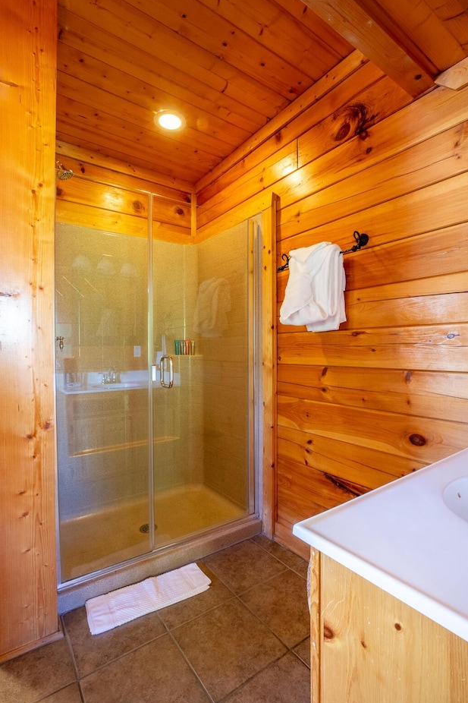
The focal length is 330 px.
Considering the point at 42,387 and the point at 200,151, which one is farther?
the point at 200,151

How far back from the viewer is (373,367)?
1533 millimetres

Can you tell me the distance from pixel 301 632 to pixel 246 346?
1504 millimetres

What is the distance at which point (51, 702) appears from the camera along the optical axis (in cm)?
113

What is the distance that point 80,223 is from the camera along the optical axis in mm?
2179

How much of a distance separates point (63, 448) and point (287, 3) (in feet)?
8.21

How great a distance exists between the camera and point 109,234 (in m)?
2.16

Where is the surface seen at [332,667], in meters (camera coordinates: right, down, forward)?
(0.16, 0.52, 0.56)

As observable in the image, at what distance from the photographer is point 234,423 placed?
7.79ft

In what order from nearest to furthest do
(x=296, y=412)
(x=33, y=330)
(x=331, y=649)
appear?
(x=331, y=649), (x=33, y=330), (x=296, y=412)

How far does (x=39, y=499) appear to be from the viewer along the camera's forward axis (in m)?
1.33

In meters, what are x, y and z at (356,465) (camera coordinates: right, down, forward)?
(0.58, 0.54, 1.61)

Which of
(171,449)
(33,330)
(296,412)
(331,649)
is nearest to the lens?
(331,649)

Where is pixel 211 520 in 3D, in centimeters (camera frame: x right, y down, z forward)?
(-15, 108, 214)

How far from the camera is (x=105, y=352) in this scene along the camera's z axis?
7.15 feet

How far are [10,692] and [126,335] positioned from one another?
1.68m

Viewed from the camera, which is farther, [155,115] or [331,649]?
[155,115]

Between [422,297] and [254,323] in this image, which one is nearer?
[422,297]

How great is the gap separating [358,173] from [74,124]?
1.80 metres

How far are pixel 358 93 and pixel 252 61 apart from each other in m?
0.56

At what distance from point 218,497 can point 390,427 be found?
1.39 meters

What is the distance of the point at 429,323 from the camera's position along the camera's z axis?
1.33 metres

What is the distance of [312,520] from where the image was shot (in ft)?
2.04
